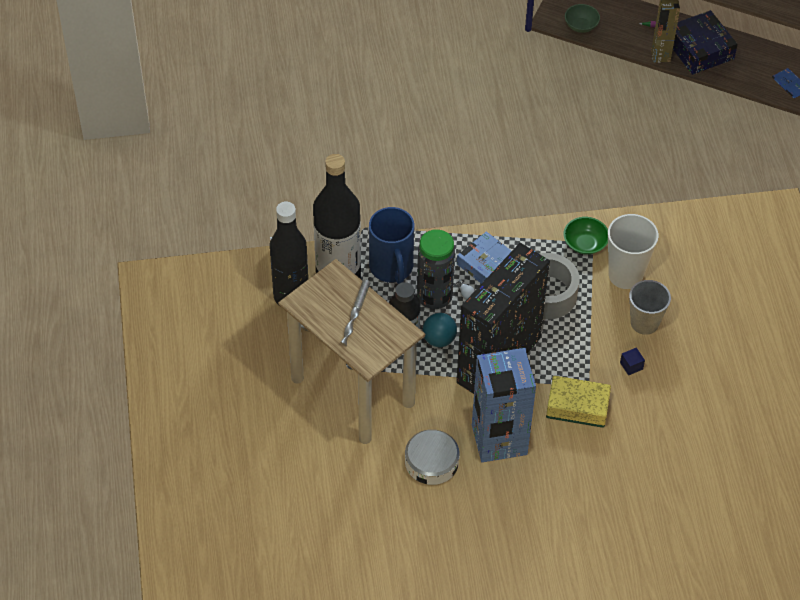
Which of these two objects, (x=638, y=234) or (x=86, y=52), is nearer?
(x=638, y=234)

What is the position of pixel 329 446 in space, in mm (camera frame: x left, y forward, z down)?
(112, 2989, 232)

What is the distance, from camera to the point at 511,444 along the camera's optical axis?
294.6 cm

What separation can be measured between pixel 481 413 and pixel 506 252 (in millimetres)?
386

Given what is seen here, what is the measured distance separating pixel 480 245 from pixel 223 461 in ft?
1.908

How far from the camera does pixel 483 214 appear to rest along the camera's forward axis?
14.618 ft

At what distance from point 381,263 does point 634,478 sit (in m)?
0.553

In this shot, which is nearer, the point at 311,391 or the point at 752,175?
the point at 311,391

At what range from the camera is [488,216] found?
445.2 cm

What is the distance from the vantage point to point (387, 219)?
10.339ft

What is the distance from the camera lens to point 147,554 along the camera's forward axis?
287.5 cm

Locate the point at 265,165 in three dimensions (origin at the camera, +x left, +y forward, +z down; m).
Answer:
(0.323, 4.536, -0.323)

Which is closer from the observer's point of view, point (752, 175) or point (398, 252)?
point (398, 252)

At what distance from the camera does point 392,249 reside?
3.101m

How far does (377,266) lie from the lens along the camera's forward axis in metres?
3.152

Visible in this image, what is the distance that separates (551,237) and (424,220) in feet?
4.028

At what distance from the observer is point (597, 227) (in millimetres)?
3230

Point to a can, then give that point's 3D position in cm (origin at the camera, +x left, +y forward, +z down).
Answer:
(432, 457), at (-5.1, 293.9, 24.5)
